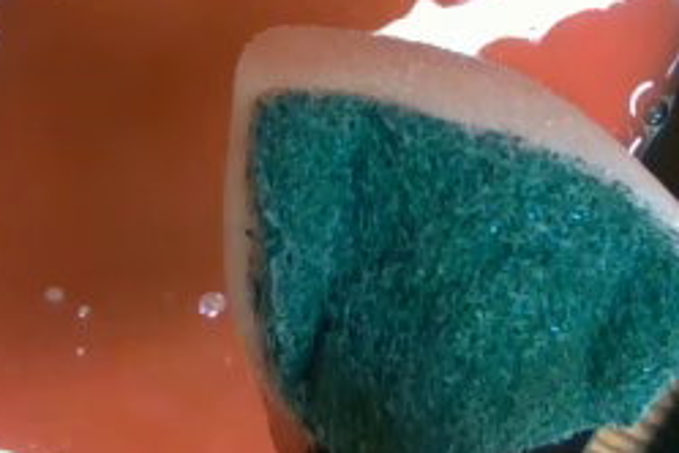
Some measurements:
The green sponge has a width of 1.4 inches.
